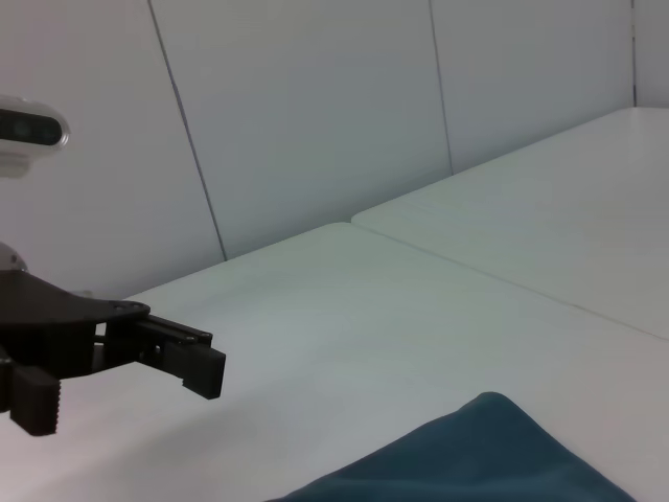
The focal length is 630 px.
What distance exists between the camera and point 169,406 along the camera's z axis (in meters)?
0.535

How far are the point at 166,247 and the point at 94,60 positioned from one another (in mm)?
240

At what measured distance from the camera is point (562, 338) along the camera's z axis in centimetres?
50.8

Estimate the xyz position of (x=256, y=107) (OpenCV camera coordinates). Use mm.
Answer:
(-109, -191, 827)

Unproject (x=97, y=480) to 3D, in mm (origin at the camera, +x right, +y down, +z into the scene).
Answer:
(-175, 164, 462)

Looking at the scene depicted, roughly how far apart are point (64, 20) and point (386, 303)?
47.1 centimetres

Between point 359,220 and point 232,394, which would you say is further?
point 359,220

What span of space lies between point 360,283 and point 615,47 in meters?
0.691

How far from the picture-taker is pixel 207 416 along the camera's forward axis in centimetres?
50.8

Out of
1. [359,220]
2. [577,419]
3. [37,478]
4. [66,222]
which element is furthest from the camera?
[359,220]

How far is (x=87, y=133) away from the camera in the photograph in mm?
748

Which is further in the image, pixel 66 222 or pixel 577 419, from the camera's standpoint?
pixel 66 222

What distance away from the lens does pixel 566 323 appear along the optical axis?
1.728 ft

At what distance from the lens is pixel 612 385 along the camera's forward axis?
44.2 centimetres

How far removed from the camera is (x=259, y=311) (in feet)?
2.207

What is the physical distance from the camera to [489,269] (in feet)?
2.133

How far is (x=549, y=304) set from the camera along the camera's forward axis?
1.834ft

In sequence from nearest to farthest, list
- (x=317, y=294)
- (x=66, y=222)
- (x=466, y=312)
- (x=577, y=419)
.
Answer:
(x=577, y=419), (x=466, y=312), (x=317, y=294), (x=66, y=222)

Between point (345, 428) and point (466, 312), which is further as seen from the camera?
point (466, 312)

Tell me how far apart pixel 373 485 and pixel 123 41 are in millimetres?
584

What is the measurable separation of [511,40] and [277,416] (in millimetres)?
733

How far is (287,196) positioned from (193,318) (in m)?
0.260

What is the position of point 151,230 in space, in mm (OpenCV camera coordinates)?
(-242, -29, 813)
